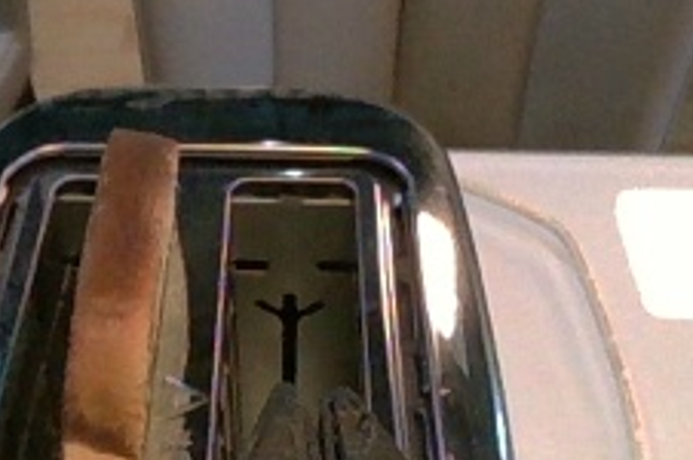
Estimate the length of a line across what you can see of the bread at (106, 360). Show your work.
Real size ~ 2.0 cm
Endpoints: (69, 356), (158, 367)
Apparent size = sqrt((158 - 69)**2 + (367 - 356)**2) = 90 px
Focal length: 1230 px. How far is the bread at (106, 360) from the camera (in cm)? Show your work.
Distance = focal length * real size / apparent size = 1230 * 2.0 / 90 = 27.3 cm
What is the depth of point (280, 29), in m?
1.116
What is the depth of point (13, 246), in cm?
35.0
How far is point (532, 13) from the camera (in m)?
1.091
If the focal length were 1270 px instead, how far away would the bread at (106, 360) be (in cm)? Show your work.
Distance = focal length * real size / apparent size = 1270 * 2.0 / 90 = 28.2 cm
